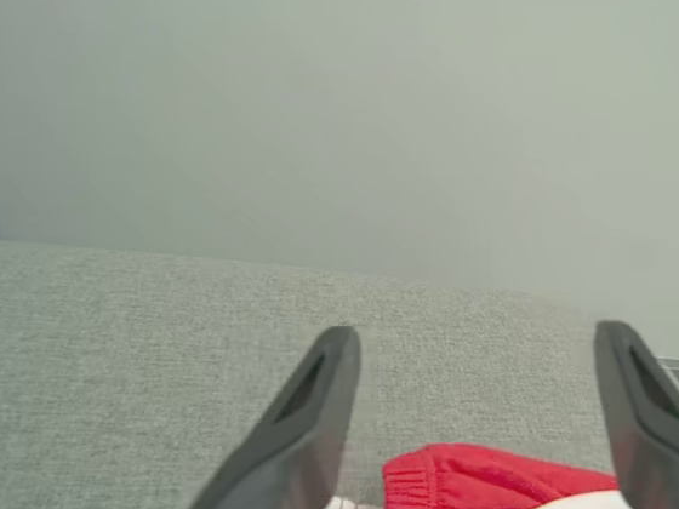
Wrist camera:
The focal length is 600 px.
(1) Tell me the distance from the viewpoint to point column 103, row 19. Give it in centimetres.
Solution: Close to 49.4 centimetres.
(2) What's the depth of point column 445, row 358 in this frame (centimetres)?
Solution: Looks like 29.3 centimetres.
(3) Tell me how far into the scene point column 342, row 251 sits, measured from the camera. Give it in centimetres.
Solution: Roughly 62.5 centimetres.
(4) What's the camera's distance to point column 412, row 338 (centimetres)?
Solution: Approximately 30.1 centimetres.
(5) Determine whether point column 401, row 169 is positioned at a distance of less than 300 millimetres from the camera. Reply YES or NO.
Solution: NO
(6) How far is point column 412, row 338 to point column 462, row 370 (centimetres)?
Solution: About 3.1 centimetres apart.
